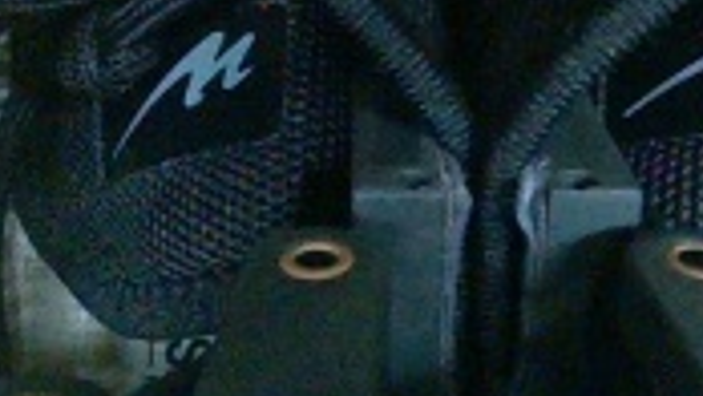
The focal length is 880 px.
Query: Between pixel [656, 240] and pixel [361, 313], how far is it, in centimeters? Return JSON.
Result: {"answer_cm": 2.7}
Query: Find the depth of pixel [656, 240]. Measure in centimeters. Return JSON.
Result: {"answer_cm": 7.6}
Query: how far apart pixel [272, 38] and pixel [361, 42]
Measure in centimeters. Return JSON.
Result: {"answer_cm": 1.2}
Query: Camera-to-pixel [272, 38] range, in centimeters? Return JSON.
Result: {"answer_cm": 9.4}
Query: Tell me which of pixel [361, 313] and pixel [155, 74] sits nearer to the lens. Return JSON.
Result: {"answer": "pixel [361, 313]"}
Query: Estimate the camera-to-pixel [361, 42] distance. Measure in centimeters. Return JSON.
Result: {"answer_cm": 8.6}
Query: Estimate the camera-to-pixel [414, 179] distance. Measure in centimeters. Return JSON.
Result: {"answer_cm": 8.2}
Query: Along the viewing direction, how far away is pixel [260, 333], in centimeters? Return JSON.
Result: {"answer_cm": 6.7}
